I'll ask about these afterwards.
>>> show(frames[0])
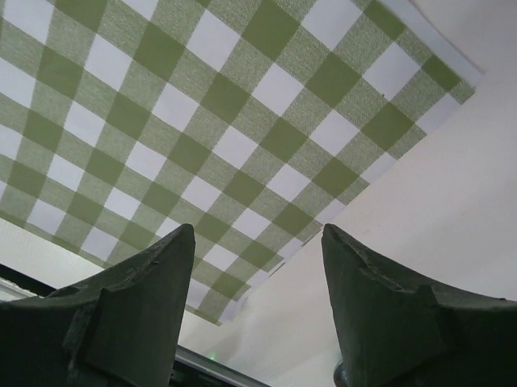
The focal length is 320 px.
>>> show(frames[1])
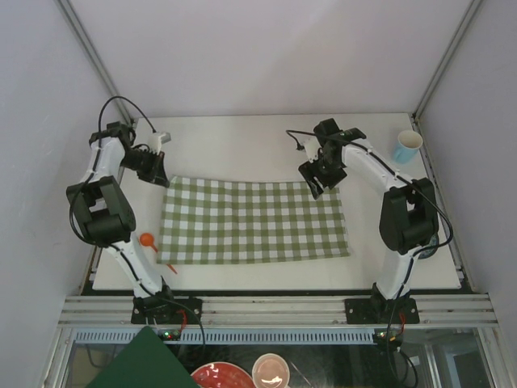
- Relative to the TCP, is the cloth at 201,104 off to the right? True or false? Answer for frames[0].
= false
